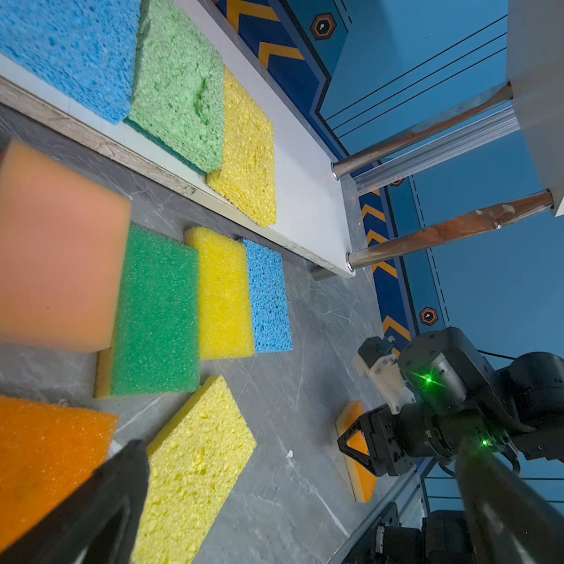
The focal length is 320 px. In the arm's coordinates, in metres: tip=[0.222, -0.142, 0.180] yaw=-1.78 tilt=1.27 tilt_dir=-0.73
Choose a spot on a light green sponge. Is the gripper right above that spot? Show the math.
Light green sponge: pixel (151, 361)
Spot straight below the gripper: (47, 465)
Gap right in the picture ≈ 0.043 m
Gap up in the picture ≈ 0.060 m
Picture right, in the arm's axes = (cos(yaw), sin(yaw)) = (cos(-1.78), sin(-1.78)) = (-0.208, -0.978)
Picture up, in the arm's axes = (-sin(yaw), cos(yaw)) = (0.978, -0.208)
Move = gap right × picture right + gap up × picture up = 0.043 × (-0.208, -0.978) + 0.060 × (0.978, -0.208) = (0.050, -0.055) m
Goal = tip + move = (0.222, -0.142) + (0.050, -0.055) = (0.272, -0.197) m
Distance to move = √(0.050² + (-0.055)²) = 0.074 m
Lined up (within 0.02 m)? 0.074 ≥ 0.02, so no
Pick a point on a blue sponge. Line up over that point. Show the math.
Blue sponge: pixel (263, 261)
Spot straight below the gripper: (47, 465)
Gap right in the picture ≈ 0.163 m
Gap up in the picture ≈ 0.202 m
Picture right, in the arm's axes = (cos(yaw), sin(yaw)) = (cos(-1.78), sin(-1.78)) = (-0.208, -0.978)
Picture up, in the arm's axes = (-sin(yaw), cos(yaw)) = (0.978, -0.208)
Move = gap right × picture right + gap up × picture up = 0.163 × (-0.208, -0.978) + 0.202 × (0.978, -0.208) = (0.164, -0.201) m
Goal = tip + move = (0.222, -0.142) + (0.164, -0.201) = (0.386, -0.343) m
Distance to move = √(0.164² + (-0.201)²) = 0.259 m
Already lined up (within 0.02 m)? 0.259 ≥ 0.02, so no
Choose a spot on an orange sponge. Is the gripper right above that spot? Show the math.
Orange sponge: pixel (38, 275)
Spot straight below the gripper: (47, 465)
Gap right in the picture ≈ -0.038 m
Gap up in the picture ≈ 0.084 m
Picture right, in the arm's axes = (cos(yaw), sin(yaw)) = (cos(-1.78), sin(-1.78)) = (-0.208, -0.978)
Picture up, in the arm's axes = (-sin(yaw), cos(yaw)) = (0.978, -0.208)
Move = gap right × picture right + gap up × picture up = -0.038 × (-0.208, -0.978) + 0.084 × (0.978, -0.208) = (0.090, 0.020) m
Goal = tip + move = (0.222, -0.142) + (0.090, 0.020) = (0.312, -0.122) m
Distance to move = √(0.090² + 0.020²) = 0.092 m
Lined up (within 0.02 m)? 0.092 ≥ 0.02, so no
